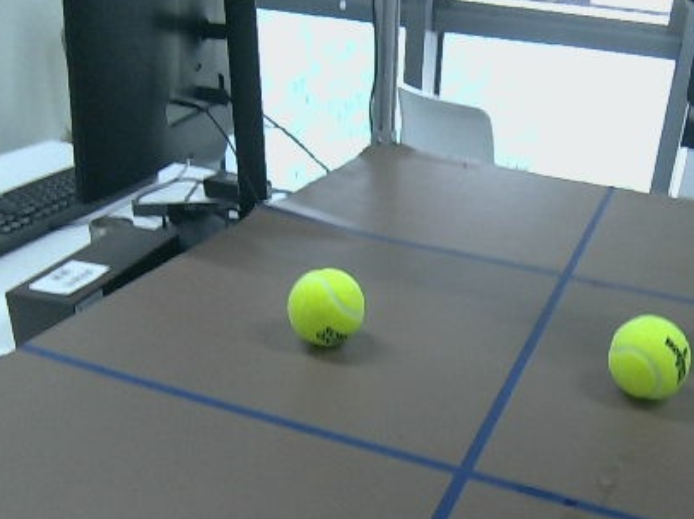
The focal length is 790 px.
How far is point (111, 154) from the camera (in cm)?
84.6
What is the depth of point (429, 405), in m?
0.688
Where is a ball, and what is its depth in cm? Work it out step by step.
Location: (327, 304)
Endpoints: (326, 268), (326, 347)
Span in the image = 347 - 268 = 79 px
Real span ~ 7.4 cm
Depth = focal length * real span / span in the image = 790 * 7.4 / 79 = 74.0 cm
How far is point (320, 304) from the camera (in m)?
0.734
